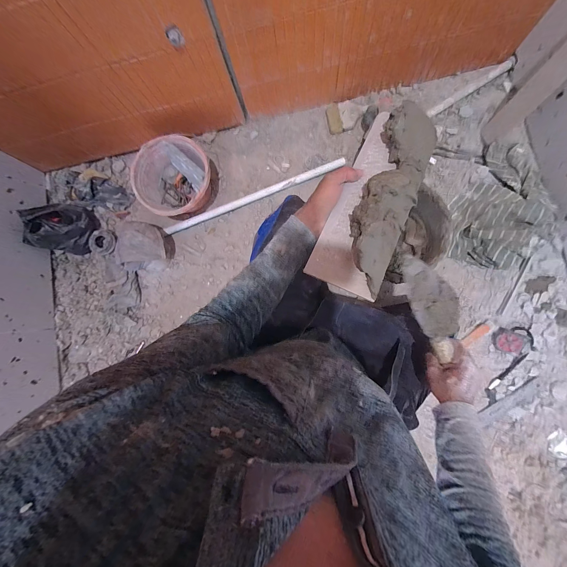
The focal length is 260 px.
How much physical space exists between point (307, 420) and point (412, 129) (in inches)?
16.77

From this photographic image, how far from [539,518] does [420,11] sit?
1.436m

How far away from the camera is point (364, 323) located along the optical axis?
586 millimetres

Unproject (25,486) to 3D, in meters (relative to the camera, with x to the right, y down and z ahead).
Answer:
(-0.130, 0.102, 0.129)

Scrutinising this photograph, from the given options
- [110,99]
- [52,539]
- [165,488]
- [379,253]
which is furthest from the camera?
[110,99]

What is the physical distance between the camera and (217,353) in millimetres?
300

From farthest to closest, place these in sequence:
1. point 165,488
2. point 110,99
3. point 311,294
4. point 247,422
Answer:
point 110,99 → point 311,294 → point 247,422 → point 165,488

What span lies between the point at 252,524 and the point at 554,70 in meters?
1.148

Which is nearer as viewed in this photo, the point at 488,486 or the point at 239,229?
the point at 488,486

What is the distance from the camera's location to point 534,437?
760 millimetres

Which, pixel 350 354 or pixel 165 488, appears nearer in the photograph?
pixel 165 488

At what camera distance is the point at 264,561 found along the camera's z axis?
0.427 ft

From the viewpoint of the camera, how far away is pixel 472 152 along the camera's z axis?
32.76 inches

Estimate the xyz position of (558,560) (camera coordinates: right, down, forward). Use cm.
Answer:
(79.2, 79.9, 73.9)

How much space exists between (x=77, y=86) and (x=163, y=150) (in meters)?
0.240

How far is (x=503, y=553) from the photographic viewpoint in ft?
1.067

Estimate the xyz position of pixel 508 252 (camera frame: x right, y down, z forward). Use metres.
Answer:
(0.624, -0.087, 0.712)

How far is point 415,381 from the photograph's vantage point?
55.1cm

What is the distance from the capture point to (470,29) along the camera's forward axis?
717 mm

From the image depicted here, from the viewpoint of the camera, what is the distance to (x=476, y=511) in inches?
14.12

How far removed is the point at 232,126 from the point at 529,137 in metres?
0.963

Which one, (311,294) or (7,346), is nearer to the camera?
(311,294)

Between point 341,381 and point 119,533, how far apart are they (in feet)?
0.889
